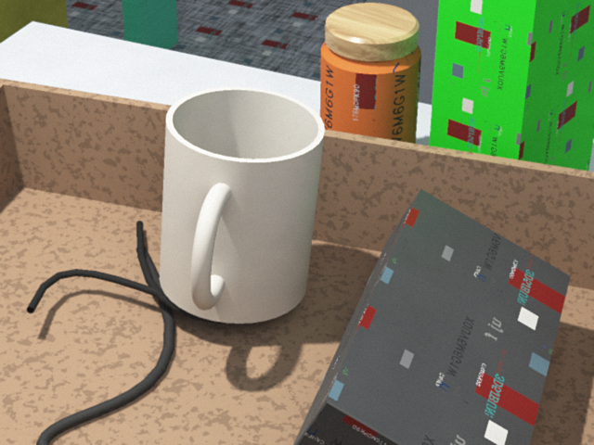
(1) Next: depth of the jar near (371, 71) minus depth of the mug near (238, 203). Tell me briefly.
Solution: Something like 0.119m.
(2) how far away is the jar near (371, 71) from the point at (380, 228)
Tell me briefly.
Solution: It comes to 0.092m.
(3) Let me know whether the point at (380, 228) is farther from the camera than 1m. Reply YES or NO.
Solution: NO.
